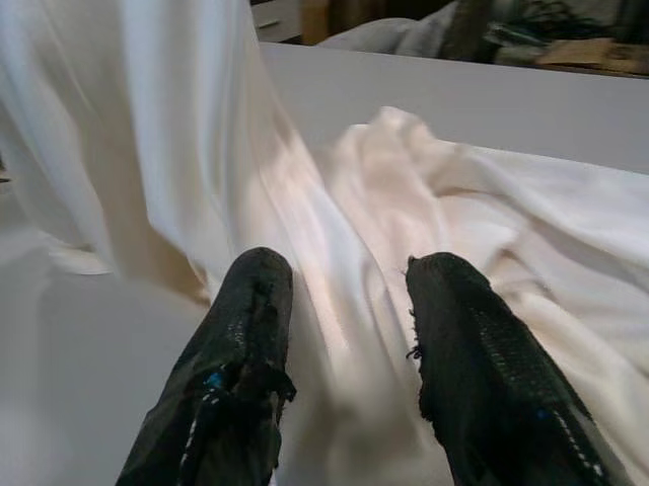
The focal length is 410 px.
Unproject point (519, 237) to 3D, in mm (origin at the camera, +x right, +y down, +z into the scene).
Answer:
(85, -2, 174)

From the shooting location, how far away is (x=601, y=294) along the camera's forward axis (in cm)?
15.1

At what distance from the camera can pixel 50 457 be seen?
17.2 centimetres

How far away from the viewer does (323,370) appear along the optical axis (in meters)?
0.10

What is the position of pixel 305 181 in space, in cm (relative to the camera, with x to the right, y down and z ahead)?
(-0.6, -2.0, 13.9)

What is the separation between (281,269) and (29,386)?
0.19m

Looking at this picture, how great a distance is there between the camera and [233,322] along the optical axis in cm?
6.8

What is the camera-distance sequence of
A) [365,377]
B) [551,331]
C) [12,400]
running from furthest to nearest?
1. [12,400]
2. [551,331]
3. [365,377]

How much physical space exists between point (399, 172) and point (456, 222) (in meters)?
0.04

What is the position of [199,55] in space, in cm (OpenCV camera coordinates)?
(-3.5, -5.2, 11.3)

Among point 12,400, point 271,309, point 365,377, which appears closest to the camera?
point 271,309

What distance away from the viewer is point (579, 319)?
6.03 inches

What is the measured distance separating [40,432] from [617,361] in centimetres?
23.4

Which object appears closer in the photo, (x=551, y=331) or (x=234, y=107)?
(x=234, y=107)

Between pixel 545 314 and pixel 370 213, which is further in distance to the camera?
pixel 370 213

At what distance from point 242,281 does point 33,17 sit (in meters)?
0.10

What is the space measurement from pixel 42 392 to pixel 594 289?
0.825ft

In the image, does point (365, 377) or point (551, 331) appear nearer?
point (365, 377)

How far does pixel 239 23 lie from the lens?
115 mm

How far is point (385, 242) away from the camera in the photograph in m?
0.19

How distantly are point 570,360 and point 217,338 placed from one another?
0.413 ft

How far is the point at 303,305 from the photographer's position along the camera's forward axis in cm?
11.1

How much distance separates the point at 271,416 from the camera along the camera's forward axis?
6.6 centimetres
